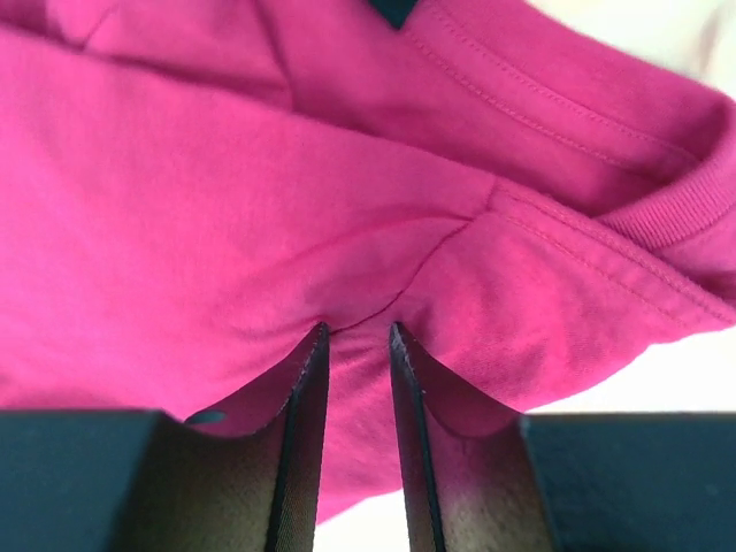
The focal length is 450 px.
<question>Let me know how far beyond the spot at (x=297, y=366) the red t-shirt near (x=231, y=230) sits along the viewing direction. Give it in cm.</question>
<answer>3.3 centimeters.</answer>
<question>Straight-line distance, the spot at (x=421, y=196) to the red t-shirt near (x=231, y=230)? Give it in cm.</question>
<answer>5.8 centimeters.</answer>
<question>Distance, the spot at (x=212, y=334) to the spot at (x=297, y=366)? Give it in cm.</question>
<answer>6.0 centimeters.</answer>
